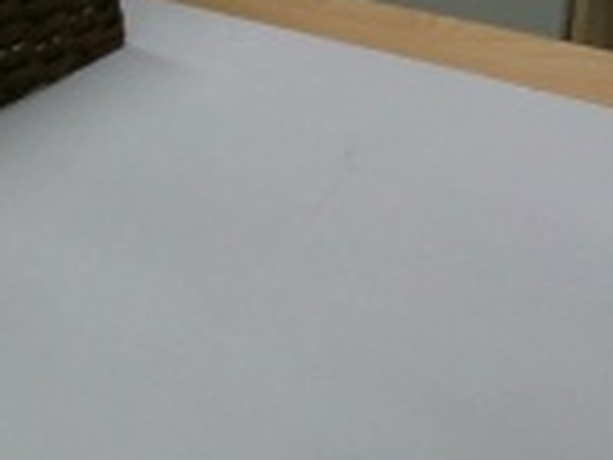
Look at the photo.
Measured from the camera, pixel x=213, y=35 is 21.3 inches away.
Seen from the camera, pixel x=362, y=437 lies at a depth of 11.4 inches.
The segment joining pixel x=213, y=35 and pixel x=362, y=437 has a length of 12.6 inches.
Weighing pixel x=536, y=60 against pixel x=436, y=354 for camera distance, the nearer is pixel x=436, y=354.
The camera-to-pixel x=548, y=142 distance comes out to 16.5 inches.
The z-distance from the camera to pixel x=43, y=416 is 12.0 inches.
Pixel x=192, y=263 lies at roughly 14.5 inches from the camera.
